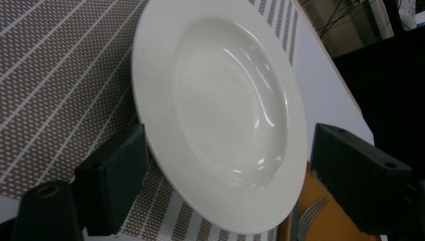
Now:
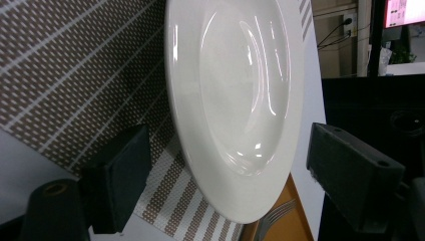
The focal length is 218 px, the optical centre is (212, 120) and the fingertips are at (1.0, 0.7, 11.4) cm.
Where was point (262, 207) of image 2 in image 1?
[276, 214]
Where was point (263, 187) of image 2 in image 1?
[274, 196]
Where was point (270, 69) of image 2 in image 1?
[257, 84]
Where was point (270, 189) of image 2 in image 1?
[283, 196]
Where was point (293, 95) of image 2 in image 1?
[290, 103]
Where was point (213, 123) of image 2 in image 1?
[204, 146]
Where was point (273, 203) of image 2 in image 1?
[289, 208]
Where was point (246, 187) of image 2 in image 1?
[254, 200]
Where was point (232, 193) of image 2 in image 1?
[237, 210]
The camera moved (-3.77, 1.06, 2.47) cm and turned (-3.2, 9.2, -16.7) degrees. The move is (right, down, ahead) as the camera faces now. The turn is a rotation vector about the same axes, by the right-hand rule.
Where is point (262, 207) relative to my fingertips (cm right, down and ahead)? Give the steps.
In image 1: (276, 214)
Lens distortion: small
Corrected for the turn = (276, 214) rotated by (3.2, -9.2, 16.7) degrees = (213, 207)
Disparity in x = 213 − 262 = -49 px
Pixels from centre = 213 − 212 = 1 px
Depth = (focal length × move right − pixels from centre × move ahead) ÷ disparity = (218 × (-3.77) − 1 × 2.47) ÷ (-49) = (-821.86 − 2.47) ÷ (-49) = -824.33 ÷ (-49) = 16.8 cm
Right of the camera = (x − centre x) × depth ÷ focal length = (262 − 212) × 16.8 ÷ 218 = 3.9 cm
Down from the camera = (y − centre y) × depth ÷ focal length = (207 − 120) × 16.8 ÷ 218 = 6.7 cm
Offset = (right, down, depth) − fingertips = (3.9, 6.7, 16.8) − (1.0, 0.7, 11.4) = (2.9, 6.0, 5.4) cm
Between the fingers? no
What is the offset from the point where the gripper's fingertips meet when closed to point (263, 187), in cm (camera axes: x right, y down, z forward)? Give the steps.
In image 1: (274, 196)
Lens distortion: small
Corrected for the turn = (274, 196) rotated by (3.2, -9.2, 16.7) degrees = (216, 190)
Disparity in x = 216 − 263 = -47 px
Pixels from centre = 216 − 212 = 4 px
Depth = (focal length × move right − pixels from centre × move ahead) ÷ disparity = (218 × (-3.77) − 4 × 2.47) ÷ (-47) = (-821.86 − 9.88) ÷ (-47) = -831.74 ÷ (-47) = 17.7 cm
Right of the camera = (x − centre x) × depth ÷ focal length = (263 − 212) × 17.7 ÷ 218 = 4.1 cm
Down from the camera = (y − centre y) × depth ÷ focal length = (187 − 120) × 17.7 ÷ 218 = 5.4 cm
Offset = (right, down, depth) − fingertips = (4.1, 5.4, 17.7) − (1.0, 0.7, 11.4) = (3.1, 4.7, 6.3) cm
Between the fingers? no
